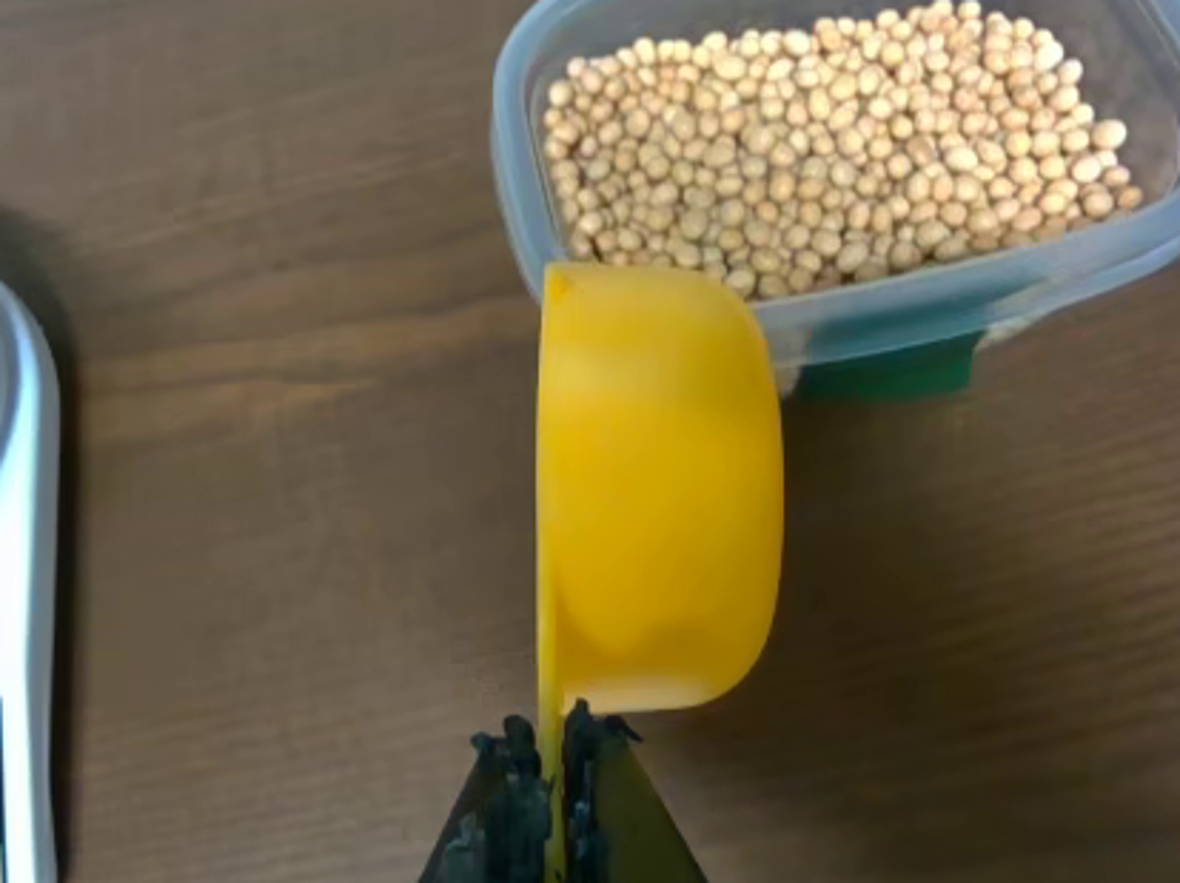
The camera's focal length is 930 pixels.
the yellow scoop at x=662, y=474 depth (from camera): 4.2 inches
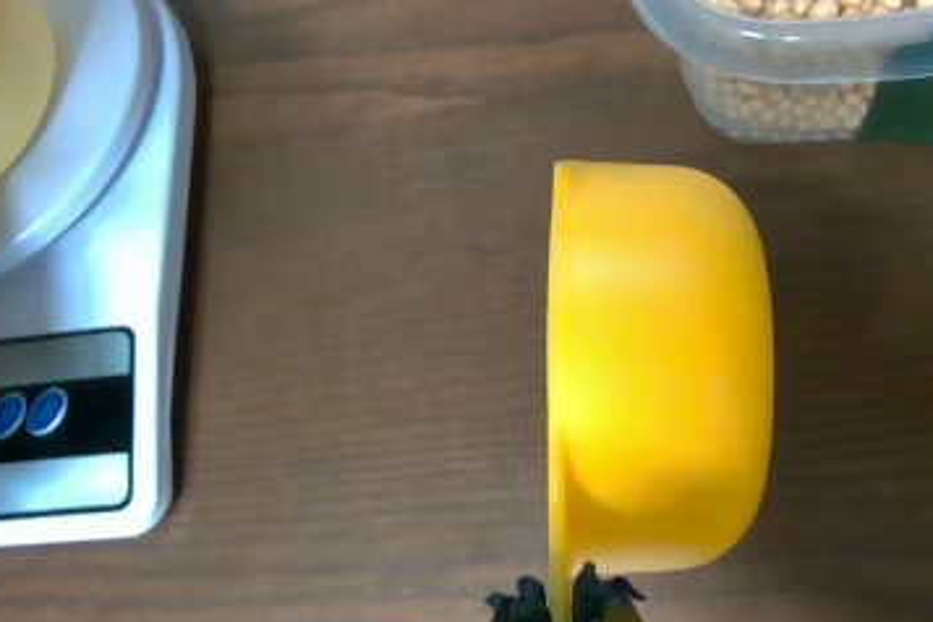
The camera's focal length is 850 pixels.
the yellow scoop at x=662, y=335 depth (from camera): 4.1 inches
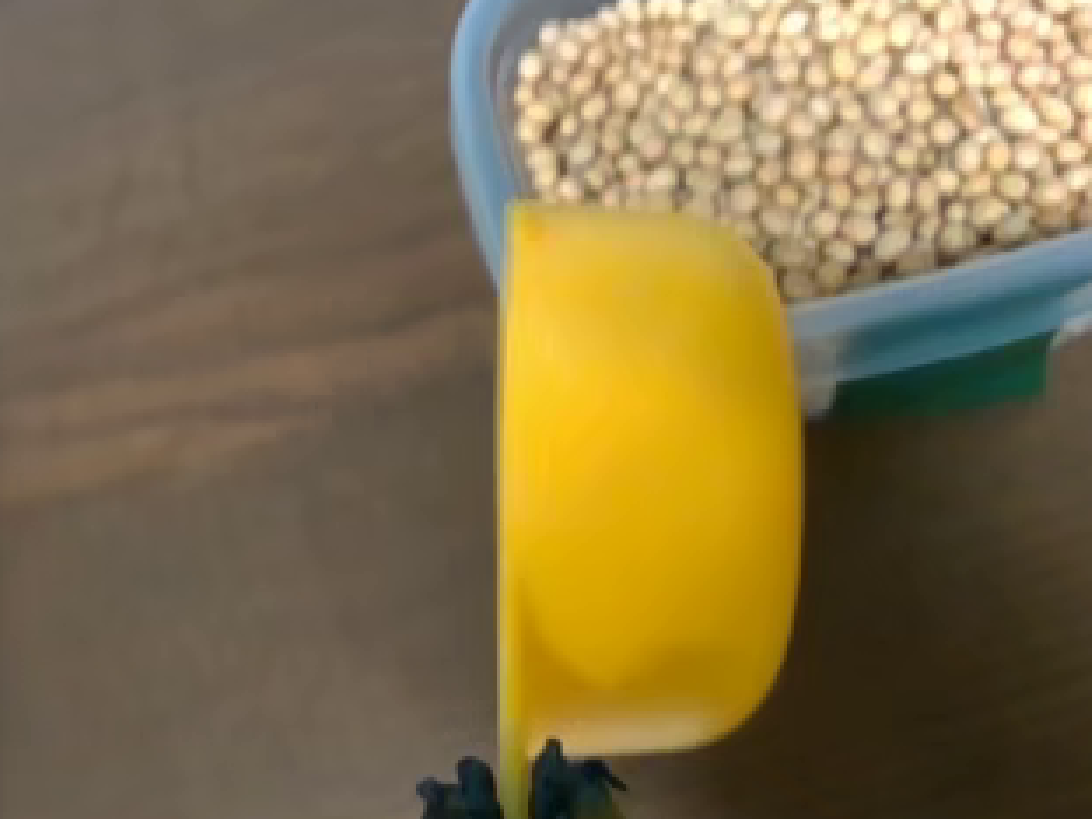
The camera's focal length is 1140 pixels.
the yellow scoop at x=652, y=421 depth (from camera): 4.2 inches
